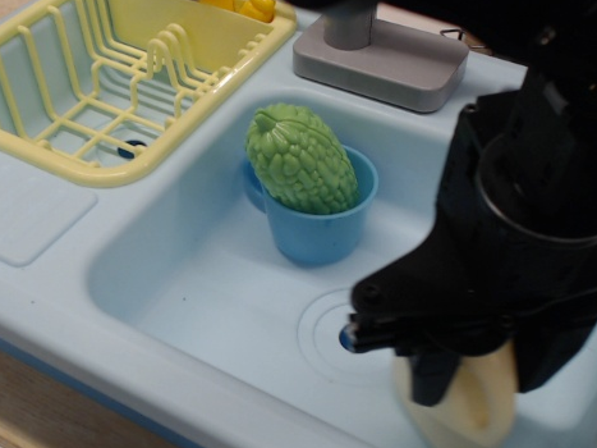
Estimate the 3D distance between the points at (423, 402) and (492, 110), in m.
0.110
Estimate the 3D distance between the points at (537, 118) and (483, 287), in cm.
6.1
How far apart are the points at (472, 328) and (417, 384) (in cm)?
2.7
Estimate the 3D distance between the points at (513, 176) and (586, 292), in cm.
6.8
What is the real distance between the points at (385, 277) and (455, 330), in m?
0.031
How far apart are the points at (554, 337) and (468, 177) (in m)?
0.070
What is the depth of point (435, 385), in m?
0.266
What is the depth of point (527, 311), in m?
0.236
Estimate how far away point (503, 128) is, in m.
0.220
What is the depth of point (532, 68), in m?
0.186
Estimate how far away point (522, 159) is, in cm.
20.0
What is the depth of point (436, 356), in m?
0.246
